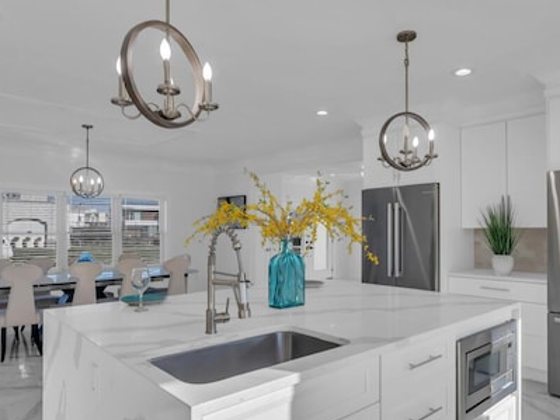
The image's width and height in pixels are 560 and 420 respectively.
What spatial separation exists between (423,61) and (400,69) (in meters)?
0.20

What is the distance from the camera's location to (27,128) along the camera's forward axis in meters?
5.40

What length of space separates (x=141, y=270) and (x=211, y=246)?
58 centimetres

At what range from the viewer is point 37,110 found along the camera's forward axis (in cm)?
509

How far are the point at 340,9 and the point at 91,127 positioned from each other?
3.89m

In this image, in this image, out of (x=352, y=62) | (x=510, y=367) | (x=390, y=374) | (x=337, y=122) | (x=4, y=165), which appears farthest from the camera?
(x=4, y=165)

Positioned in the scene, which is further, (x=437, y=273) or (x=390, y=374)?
(x=437, y=273)

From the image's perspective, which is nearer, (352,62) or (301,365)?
(301,365)

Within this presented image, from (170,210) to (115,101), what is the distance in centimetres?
644

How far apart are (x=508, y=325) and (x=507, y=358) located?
0.56ft

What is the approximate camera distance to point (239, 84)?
3.77 m

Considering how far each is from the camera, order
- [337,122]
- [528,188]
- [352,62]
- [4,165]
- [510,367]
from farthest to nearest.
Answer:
[4,165] > [337,122] > [528,188] > [352,62] > [510,367]

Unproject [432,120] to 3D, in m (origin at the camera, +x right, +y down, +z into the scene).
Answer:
(1.48, -0.86, 4.32)

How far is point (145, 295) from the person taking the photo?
7.55 feet

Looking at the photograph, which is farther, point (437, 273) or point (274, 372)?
point (437, 273)

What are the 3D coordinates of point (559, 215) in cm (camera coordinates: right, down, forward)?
(208, 5, 329)

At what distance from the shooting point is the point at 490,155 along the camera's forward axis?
13.9 feet

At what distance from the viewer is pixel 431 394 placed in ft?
5.73

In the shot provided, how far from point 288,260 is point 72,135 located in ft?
15.4

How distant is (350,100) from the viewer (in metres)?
4.15

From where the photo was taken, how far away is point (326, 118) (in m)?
4.87

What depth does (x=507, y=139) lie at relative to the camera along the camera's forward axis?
4.12m

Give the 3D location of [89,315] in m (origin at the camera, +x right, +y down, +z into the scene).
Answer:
(-0.85, 0.47, 1.96)
